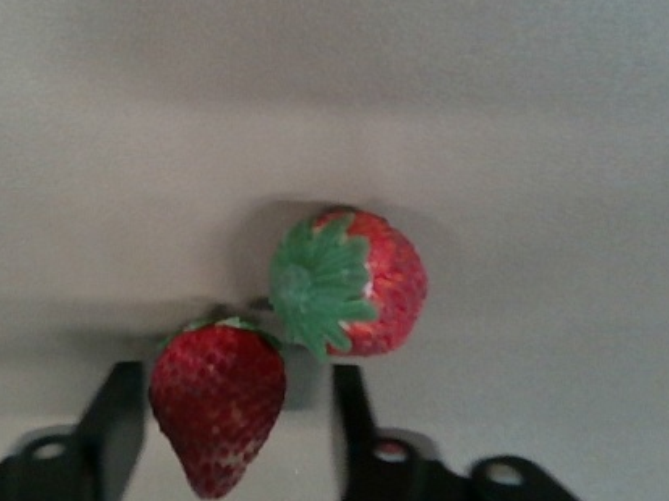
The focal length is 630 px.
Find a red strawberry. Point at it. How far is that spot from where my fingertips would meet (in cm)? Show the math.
Where the fingertips would meet: pixel (240, 398), depth: about 16.4 cm
Red strawberry: pixel (218, 377), depth: about 13.5 cm
Ahead = object depth - fingertip depth = 13.5 - 16.4 = -2.9 cm
Right of the fingertips: about -0.3 cm
Down from the fingertips: about -1.5 cm
Total distance = sqrt(ahead^2 + right^2 + down^2) = sqrt((-2.9)^2 + (-0.3)^2 + (-1.5)^2) = 3.3 cm
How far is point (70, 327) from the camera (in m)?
0.152
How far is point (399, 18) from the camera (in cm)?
12.9
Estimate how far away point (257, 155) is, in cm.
13.9
